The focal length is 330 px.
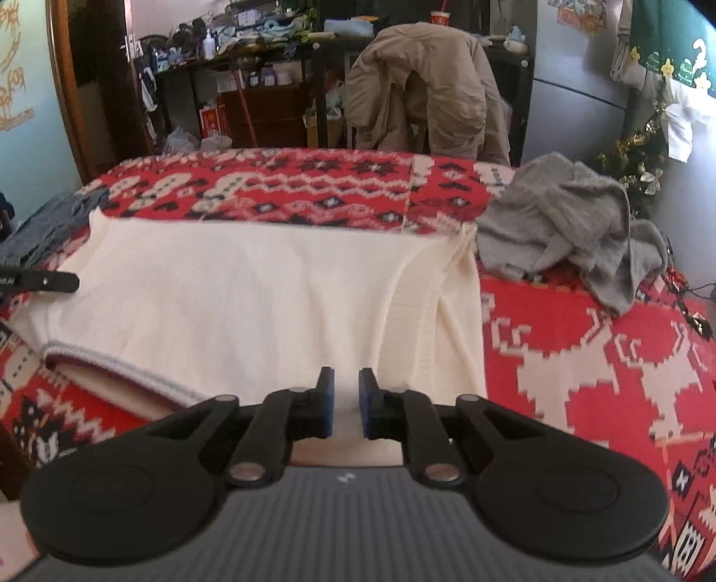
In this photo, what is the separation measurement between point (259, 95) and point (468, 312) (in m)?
1.792

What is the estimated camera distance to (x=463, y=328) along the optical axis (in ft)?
0.681

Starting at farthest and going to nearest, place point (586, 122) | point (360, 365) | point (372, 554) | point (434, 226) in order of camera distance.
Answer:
point (586, 122)
point (434, 226)
point (360, 365)
point (372, 554)

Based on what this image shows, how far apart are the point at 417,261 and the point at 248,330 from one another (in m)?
0.131

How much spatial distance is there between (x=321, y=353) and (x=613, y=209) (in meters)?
0.286

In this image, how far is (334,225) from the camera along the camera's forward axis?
1.082 feet

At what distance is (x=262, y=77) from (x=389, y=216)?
1731 mm

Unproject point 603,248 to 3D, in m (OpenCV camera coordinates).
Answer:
(0.242, -0.042, 0.237)

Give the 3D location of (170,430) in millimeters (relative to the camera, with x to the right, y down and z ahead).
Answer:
(-41, 32, 66)

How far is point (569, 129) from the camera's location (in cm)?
109.6

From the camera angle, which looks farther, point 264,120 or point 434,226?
point 264,120

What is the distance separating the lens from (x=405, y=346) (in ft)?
0.620

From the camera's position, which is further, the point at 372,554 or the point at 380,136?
the point at 380,136

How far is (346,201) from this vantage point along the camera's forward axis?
37.2cm

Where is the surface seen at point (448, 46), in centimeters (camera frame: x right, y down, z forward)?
(30.2, -71.4, 73.1)

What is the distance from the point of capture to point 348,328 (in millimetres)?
206

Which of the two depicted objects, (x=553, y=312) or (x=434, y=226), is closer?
(x=553, y=312)

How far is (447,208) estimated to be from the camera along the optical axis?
35.4cm

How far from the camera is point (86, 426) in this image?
0.163 metres

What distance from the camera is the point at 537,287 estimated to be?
249mm

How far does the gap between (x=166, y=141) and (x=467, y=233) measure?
88.38 inches

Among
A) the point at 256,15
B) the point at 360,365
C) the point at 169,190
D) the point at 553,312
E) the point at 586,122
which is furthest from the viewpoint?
the point at 256,15

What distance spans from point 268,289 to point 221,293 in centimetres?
3.7
